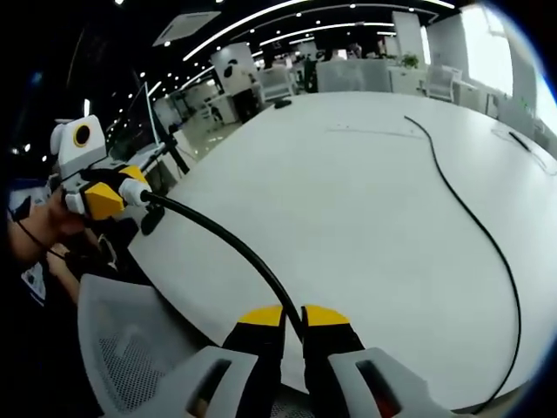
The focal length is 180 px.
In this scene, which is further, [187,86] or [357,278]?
[187,86]

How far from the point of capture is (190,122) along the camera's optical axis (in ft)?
14.126

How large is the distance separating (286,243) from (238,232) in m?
0.095

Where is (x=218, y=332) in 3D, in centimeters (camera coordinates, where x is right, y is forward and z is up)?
(-9.2, 20.1, -15.7)

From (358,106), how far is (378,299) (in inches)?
28.55

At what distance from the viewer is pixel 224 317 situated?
8.48 inches

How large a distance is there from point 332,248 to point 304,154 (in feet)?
0.903

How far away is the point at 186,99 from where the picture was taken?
163.21 inches

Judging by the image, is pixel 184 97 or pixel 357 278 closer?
pixel 357 278

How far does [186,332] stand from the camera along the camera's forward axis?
21.2cm

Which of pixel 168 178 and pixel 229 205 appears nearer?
pixel 229 205

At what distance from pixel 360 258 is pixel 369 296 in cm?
5.4

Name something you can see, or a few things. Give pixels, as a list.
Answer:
- cable [231,239]
- gland [132,192]
- mesh chair [130,348]

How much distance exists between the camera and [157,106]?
3649 millimetres

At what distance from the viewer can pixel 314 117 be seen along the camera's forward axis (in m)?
0.618

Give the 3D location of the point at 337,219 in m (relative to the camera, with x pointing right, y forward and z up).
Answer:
(0.078, 0.277, -0.006)

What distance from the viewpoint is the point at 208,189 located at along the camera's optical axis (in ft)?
1.499

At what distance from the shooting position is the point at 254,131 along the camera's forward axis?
2.222 feet
